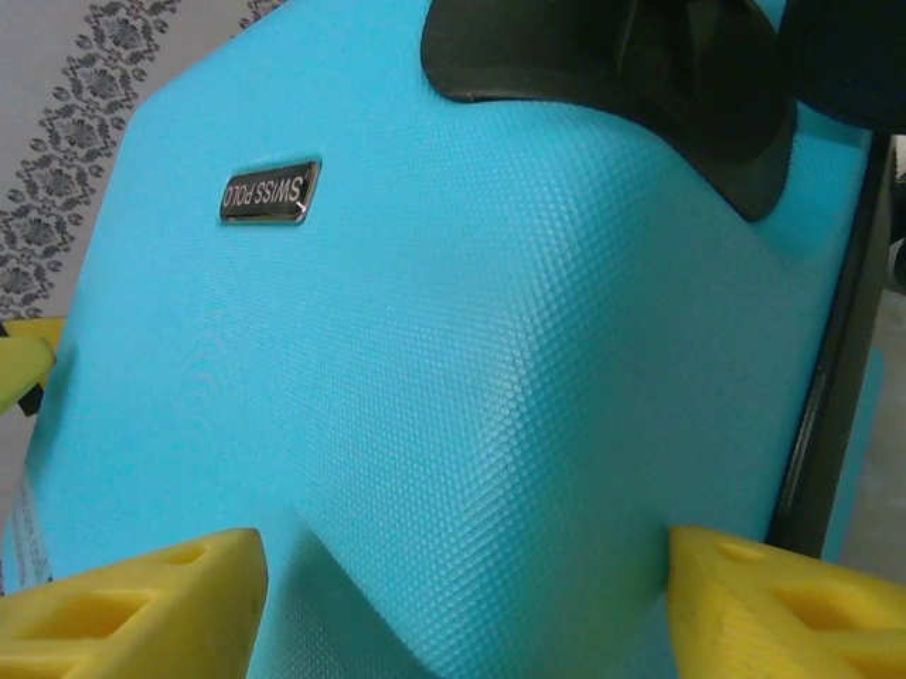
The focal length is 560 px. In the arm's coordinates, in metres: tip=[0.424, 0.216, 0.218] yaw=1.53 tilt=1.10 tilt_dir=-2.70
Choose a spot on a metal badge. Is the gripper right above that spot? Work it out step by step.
Metal badge: at (269, 191)
Spot straight below the gripper: (457, 555)
Offset right in the image ≈ -0.042 m
Offset up in the image ≈ 0.088 m
Image right, in the arm's axes = (cos(yaw), sin(yaw)) = (cos(1.53), sin(1.53)) = (0.041, 0.999)
Image up, in the arm's axes = (-sin(yaw), cos(yaw)) = (-0.999, 0.041)
Move = offset right × image right + offset up × image up = -0.042 × (0.041, 0.999) + 0.088 × (-0.999, 0.041) = (-0.090, -0.038) m
Goal = tip + move = (0.424, 0.216) + (-0.090, -0.038) = (0.334, 0.178) m
Length of the move = √((-0.090)² + (-0.038)²) = 0.098 m
Lined up (within 0.02 m)? 0.098 ≥ 0.02, so no
